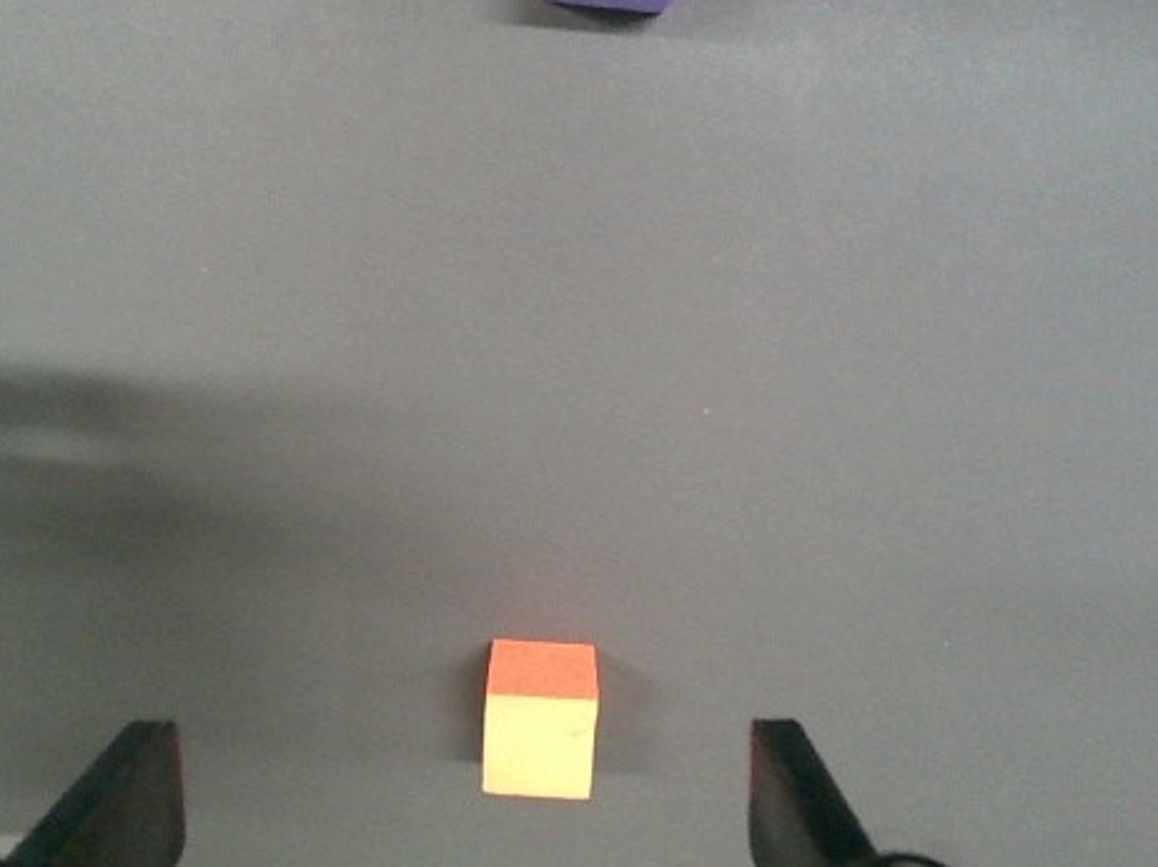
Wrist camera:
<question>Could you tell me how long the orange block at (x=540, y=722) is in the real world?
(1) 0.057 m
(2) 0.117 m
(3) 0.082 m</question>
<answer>(3)</answer>
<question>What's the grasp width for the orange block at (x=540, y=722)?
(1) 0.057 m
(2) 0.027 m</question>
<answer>(1)</answer>
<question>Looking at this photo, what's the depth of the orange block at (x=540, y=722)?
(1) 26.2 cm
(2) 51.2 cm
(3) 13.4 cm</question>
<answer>(2)</answer>
